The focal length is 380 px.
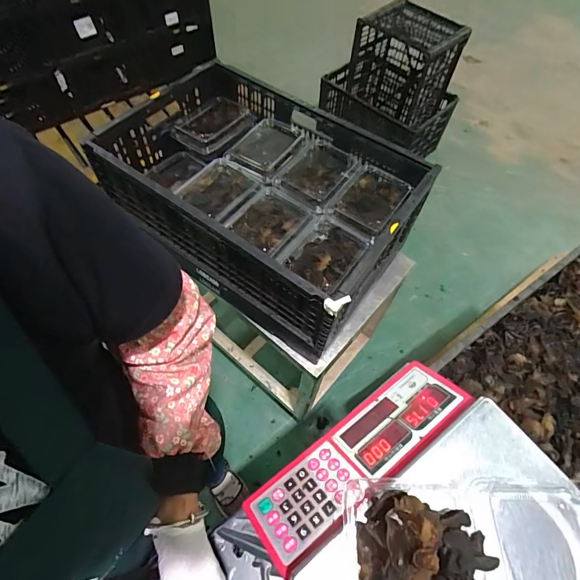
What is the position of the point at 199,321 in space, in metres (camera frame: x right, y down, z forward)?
(-0.099, 0.034, 0.413)

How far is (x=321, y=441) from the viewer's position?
481 millimetres

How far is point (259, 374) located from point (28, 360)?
40.85 inches

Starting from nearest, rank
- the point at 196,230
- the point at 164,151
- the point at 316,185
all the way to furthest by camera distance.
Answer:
the point at 196,230 → the point at 316,185 → the point at 164,151

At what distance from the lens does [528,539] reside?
1.231 ft

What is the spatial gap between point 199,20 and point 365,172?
1.78m

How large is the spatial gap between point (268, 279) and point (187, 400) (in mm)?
310

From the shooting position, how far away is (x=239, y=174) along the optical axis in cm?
79.9

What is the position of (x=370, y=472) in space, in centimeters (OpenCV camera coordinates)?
(9.3, 21.2, 43.6)

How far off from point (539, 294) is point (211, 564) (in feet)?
2.52

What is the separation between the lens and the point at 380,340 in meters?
1.40

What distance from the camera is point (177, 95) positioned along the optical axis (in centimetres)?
88.4

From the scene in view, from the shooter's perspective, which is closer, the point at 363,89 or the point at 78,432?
the point at 78,432

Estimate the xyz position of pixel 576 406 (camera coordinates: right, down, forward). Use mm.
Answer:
(496, 202, 652)

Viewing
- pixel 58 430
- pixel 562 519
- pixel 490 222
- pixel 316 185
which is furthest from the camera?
pixel 490 222

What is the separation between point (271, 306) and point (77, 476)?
20.79 inches

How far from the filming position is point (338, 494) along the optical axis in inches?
16.69

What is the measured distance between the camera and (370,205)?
76.7 centimetres

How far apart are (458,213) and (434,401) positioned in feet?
4.89

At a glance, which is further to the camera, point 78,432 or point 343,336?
point 343,336

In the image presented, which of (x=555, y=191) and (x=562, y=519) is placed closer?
(x=562, y=519)

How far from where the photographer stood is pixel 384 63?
70.47 inches

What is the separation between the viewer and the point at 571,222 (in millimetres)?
1608
